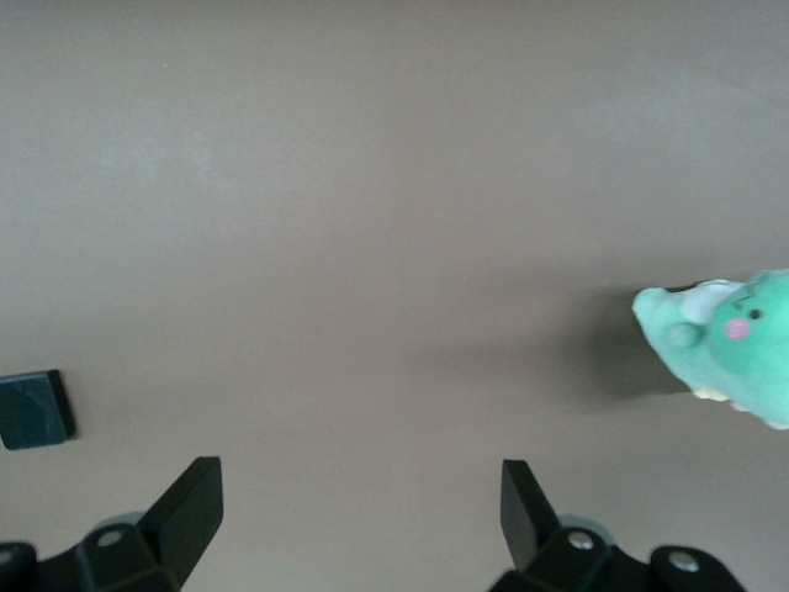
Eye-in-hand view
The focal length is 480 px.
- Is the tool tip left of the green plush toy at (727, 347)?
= Yep
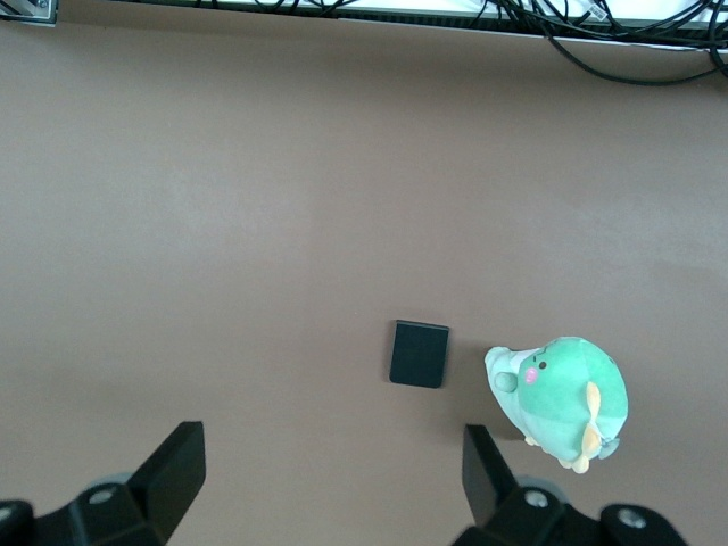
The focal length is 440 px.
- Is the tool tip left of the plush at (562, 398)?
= Yep
